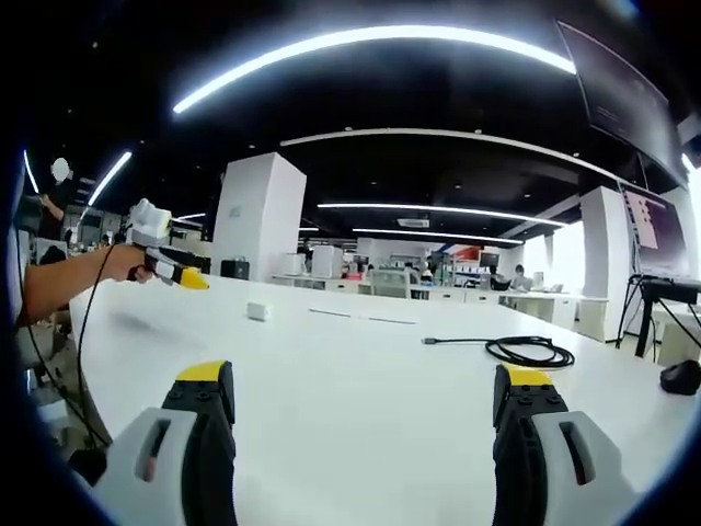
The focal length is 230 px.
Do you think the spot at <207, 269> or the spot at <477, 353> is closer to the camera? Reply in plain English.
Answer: The closer one is the spot at <477, 353>.
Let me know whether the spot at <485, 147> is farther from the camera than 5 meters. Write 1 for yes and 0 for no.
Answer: 0
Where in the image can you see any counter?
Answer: <362, 373>
